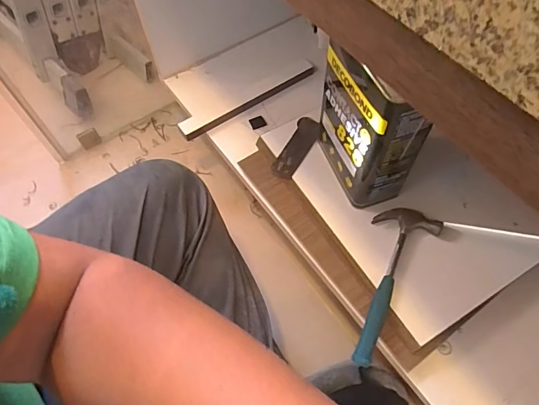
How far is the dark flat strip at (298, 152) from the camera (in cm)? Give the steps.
Edge pixels: (314, 119), (280, 177)
Physical size across the view ~ 12.3 cm
Apparent size = sqrt((314 - 280)**2 + (177 - 119)**2) = 67 px
Focal length ~ 400 px
Depth = focal length * physical size / apparent size = 400 * 12.3 / 67 = 73.4 cm
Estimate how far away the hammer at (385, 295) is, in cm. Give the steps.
Edge pixels: (432, 219), (355, 364)
Physical size across the view ~ 24.2 cm
Apparent size = sqrt((432 - 355)**2 + (364 - 219)**2) = 164 px
Depth = focal length * physical size / apparent size = 400 * 24.2 / 164 = 59.0 cm
